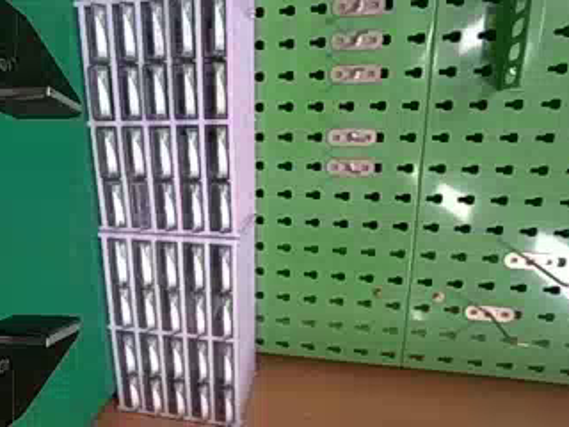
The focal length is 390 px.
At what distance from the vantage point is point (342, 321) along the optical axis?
726mm

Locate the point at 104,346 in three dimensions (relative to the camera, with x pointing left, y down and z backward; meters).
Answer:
(0.296, 0.218, -0.600)

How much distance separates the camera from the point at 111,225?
0.573m

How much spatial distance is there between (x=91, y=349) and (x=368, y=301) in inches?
18.73

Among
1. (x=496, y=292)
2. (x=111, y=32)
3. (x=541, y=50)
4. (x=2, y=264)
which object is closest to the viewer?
(x=2, y=264)

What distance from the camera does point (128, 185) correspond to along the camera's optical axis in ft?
1.811

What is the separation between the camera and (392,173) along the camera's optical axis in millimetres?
654

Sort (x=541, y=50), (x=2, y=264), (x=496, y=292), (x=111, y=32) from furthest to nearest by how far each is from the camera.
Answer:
(x=496, y=292)
(x=541, y=50)
(x=111, y=32)
(x=2, y=264)

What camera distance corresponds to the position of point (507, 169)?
0.641m

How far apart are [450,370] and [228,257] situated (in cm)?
47.3

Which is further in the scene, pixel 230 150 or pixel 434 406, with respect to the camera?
pixel 434 406

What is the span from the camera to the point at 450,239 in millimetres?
667

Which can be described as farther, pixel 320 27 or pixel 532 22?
pixel 320 27

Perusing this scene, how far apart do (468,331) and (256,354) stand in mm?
399

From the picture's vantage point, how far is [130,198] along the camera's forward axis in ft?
1.830

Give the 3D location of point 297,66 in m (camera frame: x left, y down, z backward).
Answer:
(-0.020, -0.239, -0.631)

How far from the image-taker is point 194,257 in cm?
55.6

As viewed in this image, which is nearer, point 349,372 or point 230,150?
point 230,150

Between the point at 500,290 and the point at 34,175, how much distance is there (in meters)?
0.730

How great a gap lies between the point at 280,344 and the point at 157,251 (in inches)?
13.00

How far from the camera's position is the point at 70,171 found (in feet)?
1.665

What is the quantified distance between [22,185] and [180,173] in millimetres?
199

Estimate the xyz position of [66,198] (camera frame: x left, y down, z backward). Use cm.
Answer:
(30.0, -2.1, -50.2)
